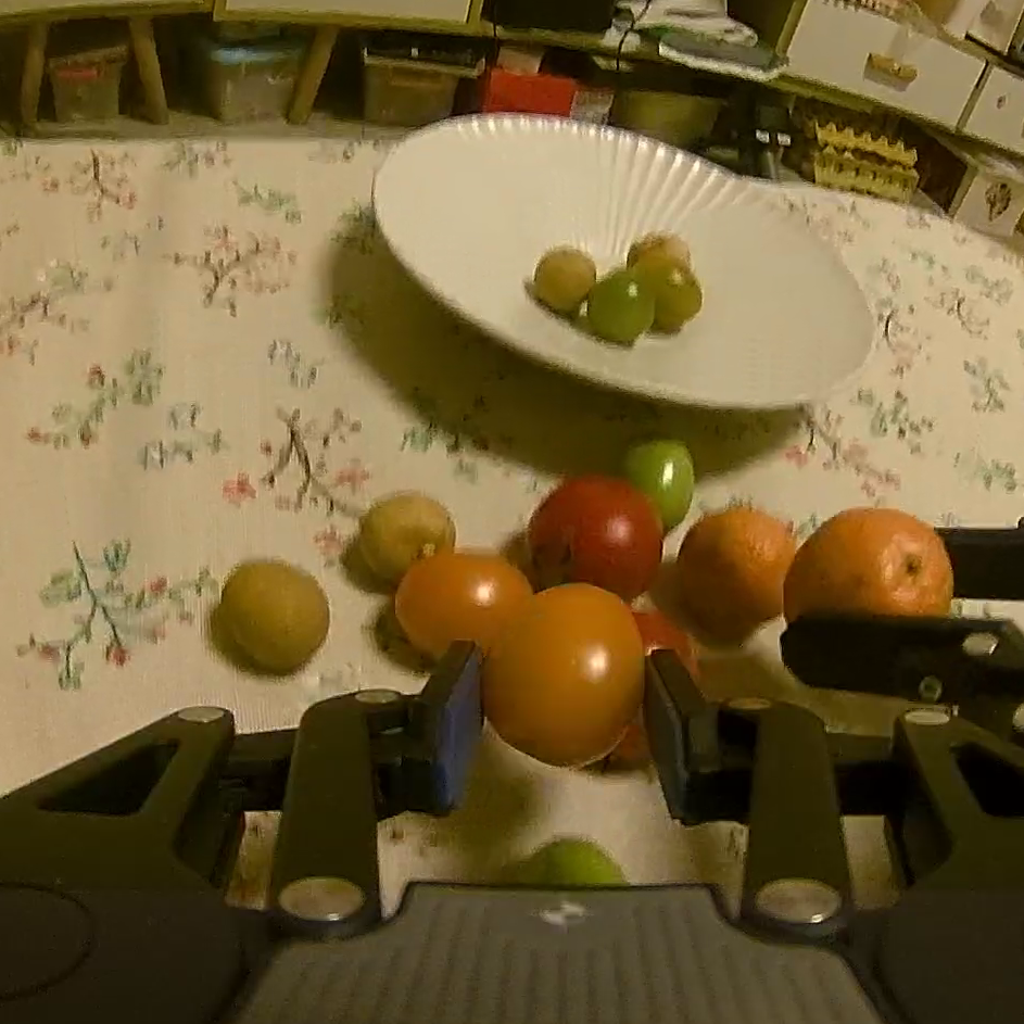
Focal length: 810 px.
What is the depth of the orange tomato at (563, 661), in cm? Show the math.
Real size ~ 3.6 cm
Opposite edges: (554, 765), (571, 583)
Size in pixels = sqrt((571 - 554)**2 + (765 - 583)**2) = 183 px
Depth = focal length * real size / size in pixels = 810 * 3.6 / 183 = 15.9 cm
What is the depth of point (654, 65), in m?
1.209
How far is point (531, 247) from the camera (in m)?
0.343
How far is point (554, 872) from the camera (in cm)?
15.7
